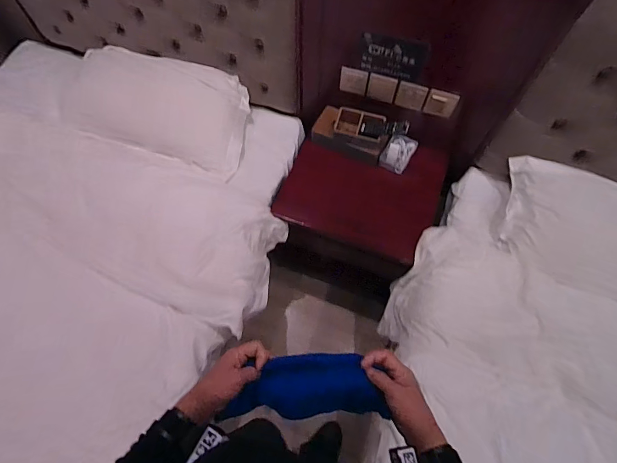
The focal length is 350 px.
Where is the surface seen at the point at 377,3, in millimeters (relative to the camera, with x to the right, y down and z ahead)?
(186, -620, 965)

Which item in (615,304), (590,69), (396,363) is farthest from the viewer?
(615,304)

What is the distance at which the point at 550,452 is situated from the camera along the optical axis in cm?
87.9

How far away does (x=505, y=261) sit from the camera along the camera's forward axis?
1.073m

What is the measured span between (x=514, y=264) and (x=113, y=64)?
1569mm

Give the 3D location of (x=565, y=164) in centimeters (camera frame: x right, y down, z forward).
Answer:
(77.3, -20.2, 108.4)

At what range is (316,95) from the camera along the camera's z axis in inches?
48.67

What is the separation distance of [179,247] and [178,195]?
197 millimetres

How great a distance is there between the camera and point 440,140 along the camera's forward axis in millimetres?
1283

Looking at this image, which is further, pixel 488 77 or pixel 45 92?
pixel 45 92

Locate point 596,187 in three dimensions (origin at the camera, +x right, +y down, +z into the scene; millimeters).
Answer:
(880, -133, 1102)

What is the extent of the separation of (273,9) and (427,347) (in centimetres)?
106.8

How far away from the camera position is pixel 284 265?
4.849 feet

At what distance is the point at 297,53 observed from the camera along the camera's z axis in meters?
1.138

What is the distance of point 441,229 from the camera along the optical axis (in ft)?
3.450

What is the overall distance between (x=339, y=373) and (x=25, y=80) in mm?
1600

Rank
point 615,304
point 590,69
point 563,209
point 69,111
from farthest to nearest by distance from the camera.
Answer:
point 69,111 → point 563,209 → point 615,304 → point 590,69

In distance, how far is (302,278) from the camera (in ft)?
4.897

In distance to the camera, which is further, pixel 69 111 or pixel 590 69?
pixel 69 111

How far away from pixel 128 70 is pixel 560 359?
167.1cm

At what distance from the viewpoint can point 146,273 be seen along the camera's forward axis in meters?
1.041

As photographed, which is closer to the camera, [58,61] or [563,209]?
[563,209]

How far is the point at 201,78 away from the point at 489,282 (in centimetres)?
117.3
